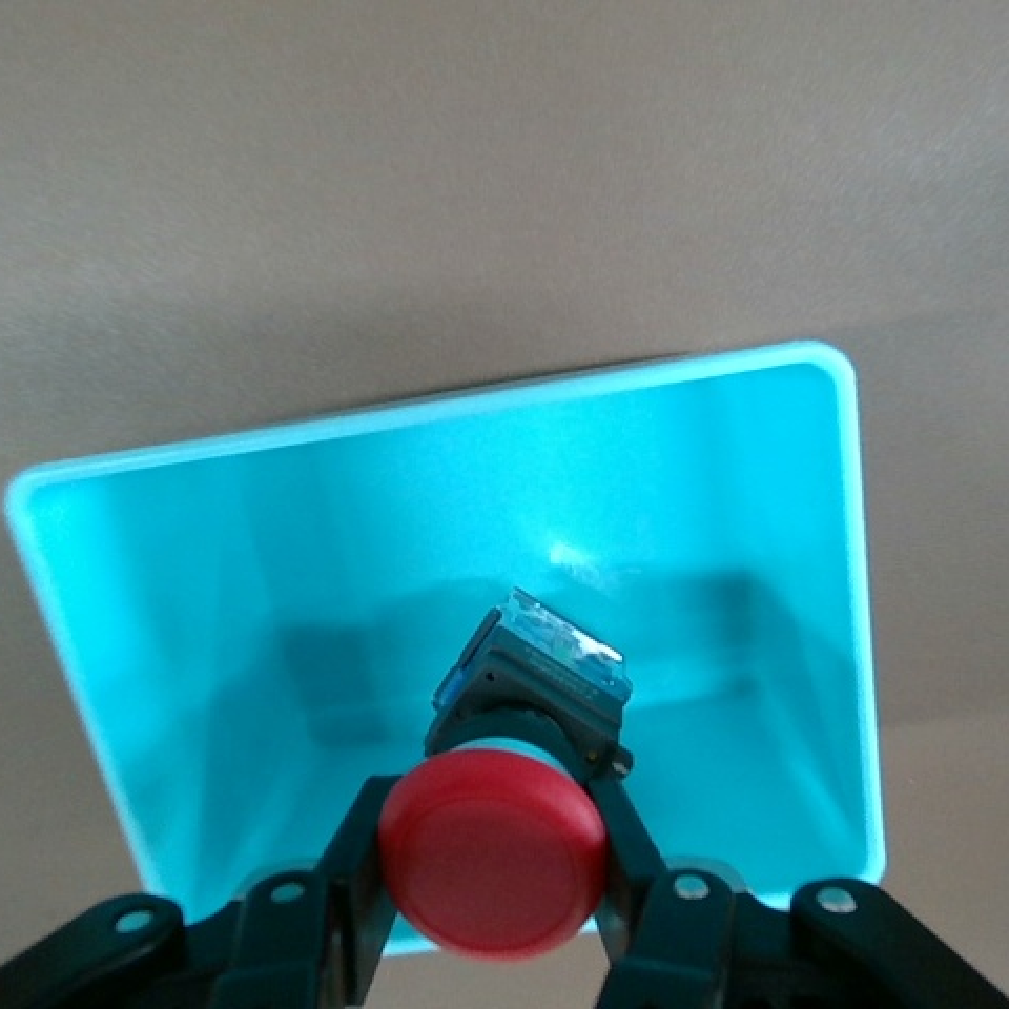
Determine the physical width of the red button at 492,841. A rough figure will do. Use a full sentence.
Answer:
The true width of the red button at 492,841 is 4 cm.
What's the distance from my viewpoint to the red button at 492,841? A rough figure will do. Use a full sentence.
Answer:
The z-distance from the camera to the red button at 492,841 is 13 cm.
